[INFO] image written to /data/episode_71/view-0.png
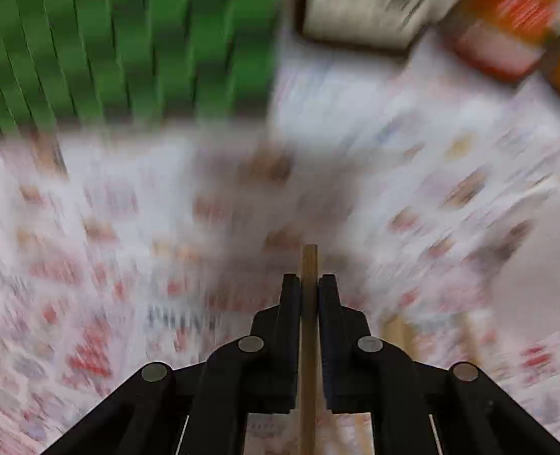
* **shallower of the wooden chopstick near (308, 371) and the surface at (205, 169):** wooden chopstick near (308, 371)
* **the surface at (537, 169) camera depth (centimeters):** 18.3
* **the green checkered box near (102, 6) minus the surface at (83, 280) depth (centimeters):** -14.4
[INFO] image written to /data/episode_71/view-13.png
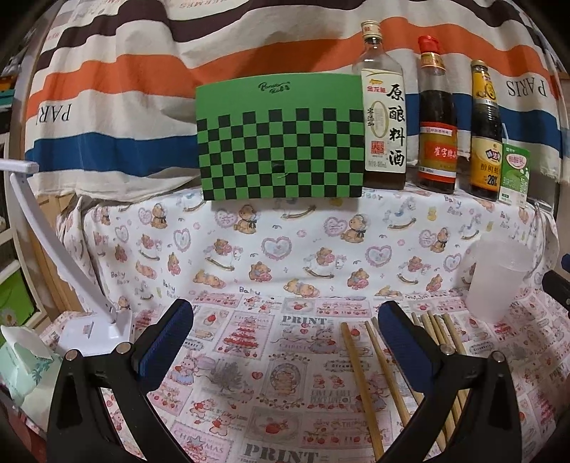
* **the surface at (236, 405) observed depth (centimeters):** 14.4
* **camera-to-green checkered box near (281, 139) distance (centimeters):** 20.1
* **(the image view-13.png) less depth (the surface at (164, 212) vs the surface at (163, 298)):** surface at (164, 212)
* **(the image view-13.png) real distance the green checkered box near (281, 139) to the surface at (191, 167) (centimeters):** 17.4
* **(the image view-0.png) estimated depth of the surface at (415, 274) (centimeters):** 24.2
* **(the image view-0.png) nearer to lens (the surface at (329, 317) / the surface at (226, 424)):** surface at (226, 424)
